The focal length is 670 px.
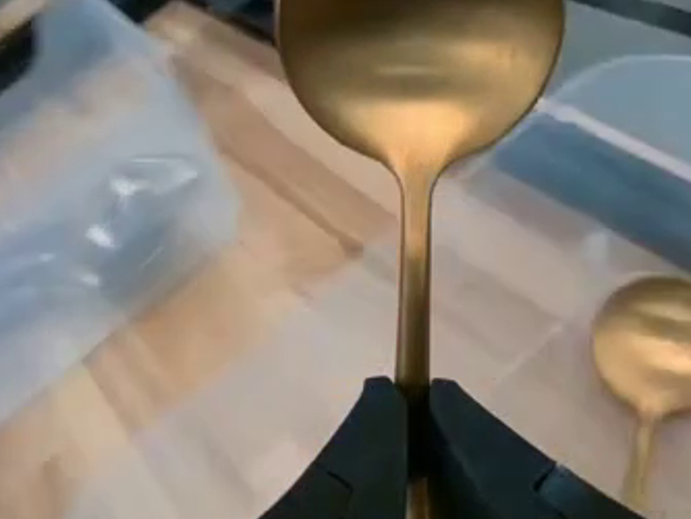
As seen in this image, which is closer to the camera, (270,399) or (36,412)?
(270,399)

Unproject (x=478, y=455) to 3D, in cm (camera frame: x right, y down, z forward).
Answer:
(1.6, 2.3, 7.8)

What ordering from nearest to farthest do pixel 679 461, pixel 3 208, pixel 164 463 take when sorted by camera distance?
pixel 679 461, pixel 164 463, pixel 3 208

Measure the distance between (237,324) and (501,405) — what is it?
0.11 meters

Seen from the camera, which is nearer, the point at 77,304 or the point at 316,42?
the point at 316,42

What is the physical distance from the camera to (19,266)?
1.048 feet

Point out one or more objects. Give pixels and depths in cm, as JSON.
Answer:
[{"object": "gold spoon", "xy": [418, 15], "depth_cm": 10.4}]

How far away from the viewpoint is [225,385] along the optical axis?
0.26 metres

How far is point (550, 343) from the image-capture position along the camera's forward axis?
0.22 metres

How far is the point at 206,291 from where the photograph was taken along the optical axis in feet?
0.96

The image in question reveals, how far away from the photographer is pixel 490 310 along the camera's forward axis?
9.39 inches

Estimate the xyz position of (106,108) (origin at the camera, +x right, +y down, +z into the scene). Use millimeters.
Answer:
(-144, -90, 414)

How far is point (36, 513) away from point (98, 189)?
175 mm

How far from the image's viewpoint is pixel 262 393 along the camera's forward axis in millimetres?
251

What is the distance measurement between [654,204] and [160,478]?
0.633 feet

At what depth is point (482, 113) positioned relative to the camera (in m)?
0.10

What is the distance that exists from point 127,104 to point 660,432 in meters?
0.34

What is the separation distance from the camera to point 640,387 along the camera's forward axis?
18.7 centimetres
